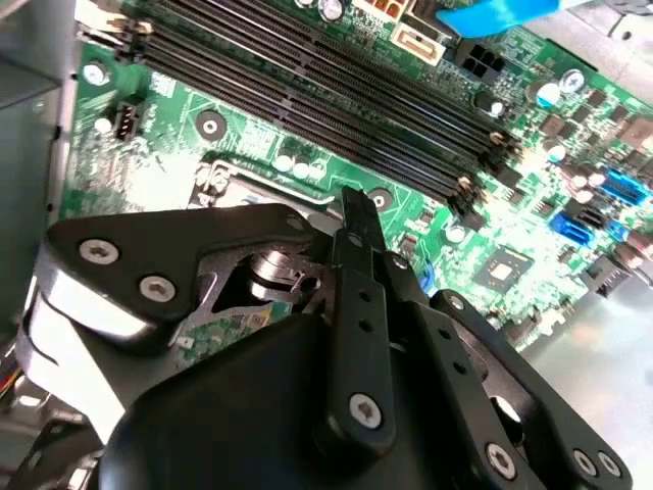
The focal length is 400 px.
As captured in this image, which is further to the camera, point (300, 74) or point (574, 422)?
point (300, 74)

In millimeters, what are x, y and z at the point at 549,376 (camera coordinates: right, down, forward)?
(123, 73, 220)

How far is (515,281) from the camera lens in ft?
0.64

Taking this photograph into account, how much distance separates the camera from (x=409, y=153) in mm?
157

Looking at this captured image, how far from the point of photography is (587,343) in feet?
0.69

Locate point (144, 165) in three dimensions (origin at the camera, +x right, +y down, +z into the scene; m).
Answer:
(-0.074, -0.031, 0.163)

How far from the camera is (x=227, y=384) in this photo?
6.5 cm

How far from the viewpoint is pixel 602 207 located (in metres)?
0.18

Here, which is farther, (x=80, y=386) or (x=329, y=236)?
(x=329, y=236)

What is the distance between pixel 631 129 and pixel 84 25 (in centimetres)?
19.5

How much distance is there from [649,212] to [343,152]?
0.460 feet

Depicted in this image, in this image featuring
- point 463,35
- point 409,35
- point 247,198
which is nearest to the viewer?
point 463,35

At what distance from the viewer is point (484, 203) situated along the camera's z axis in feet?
0.51

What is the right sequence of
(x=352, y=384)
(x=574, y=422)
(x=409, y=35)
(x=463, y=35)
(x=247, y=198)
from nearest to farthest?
(x=352, y=384), (x=574, y=422), (x=463, y=35), (x=409, y=35), (x=247, y=198)

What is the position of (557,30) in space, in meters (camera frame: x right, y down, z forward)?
(0.086, -0.078, 0.147)

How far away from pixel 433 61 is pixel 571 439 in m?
0.12

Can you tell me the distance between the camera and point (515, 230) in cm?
18.2

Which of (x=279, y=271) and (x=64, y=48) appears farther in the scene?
(x=64, y=48)

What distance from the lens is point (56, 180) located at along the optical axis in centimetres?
17.2

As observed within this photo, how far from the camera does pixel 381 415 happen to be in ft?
0.21

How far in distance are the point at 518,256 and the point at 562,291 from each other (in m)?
0.04

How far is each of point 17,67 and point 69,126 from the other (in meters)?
0.03

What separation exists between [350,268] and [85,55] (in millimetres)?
123
